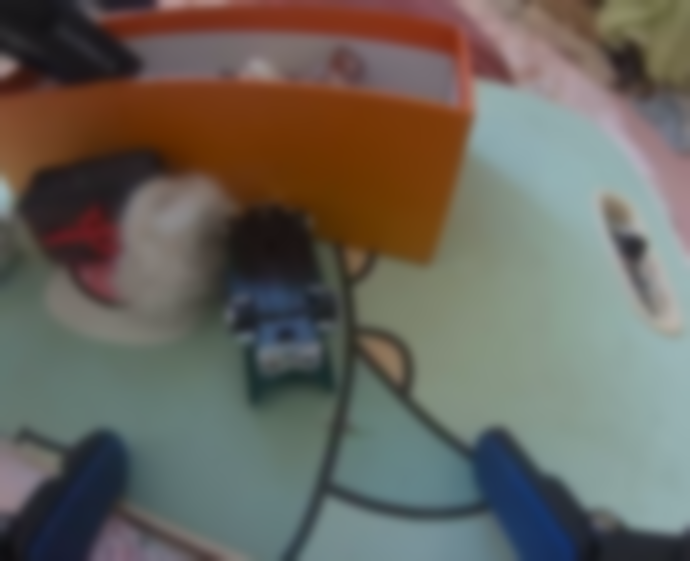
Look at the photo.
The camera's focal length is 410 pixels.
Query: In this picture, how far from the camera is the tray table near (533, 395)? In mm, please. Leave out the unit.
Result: 134
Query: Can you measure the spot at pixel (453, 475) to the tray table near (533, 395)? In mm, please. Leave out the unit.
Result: 44
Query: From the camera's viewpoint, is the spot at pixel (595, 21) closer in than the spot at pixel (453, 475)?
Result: nope
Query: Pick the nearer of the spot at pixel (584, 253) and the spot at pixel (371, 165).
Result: spot at pixel (371, 165)
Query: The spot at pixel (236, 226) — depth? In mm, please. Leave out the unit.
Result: 132
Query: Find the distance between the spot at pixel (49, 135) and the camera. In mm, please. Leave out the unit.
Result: 144
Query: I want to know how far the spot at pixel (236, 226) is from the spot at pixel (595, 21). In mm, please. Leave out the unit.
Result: 1195
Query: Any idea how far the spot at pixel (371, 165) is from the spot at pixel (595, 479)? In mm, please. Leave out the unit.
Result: 136
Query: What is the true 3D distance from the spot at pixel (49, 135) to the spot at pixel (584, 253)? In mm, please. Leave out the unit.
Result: 265
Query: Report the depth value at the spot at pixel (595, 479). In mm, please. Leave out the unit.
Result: 114
